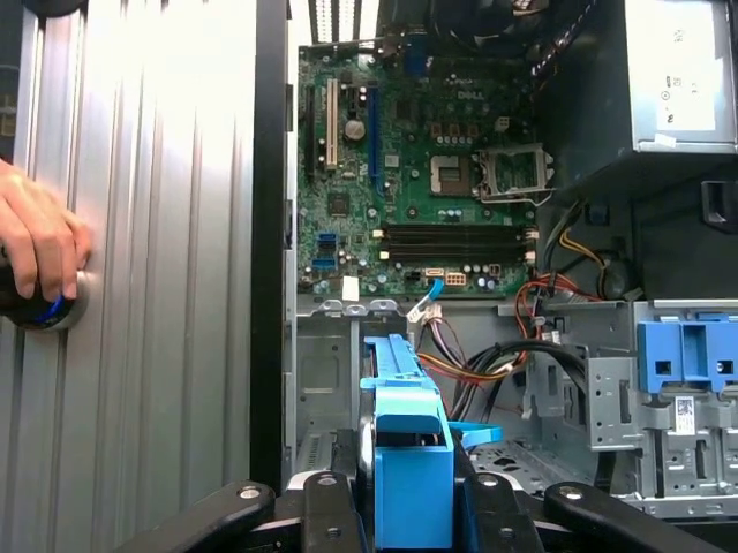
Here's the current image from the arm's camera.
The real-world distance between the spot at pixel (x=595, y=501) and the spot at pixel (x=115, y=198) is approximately 48.3 centimetres.
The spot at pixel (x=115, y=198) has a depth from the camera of 45.3 centimetres.
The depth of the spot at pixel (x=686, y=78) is 32.4 centimetres.
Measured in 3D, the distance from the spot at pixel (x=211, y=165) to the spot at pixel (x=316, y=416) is 27.3 centimetres.
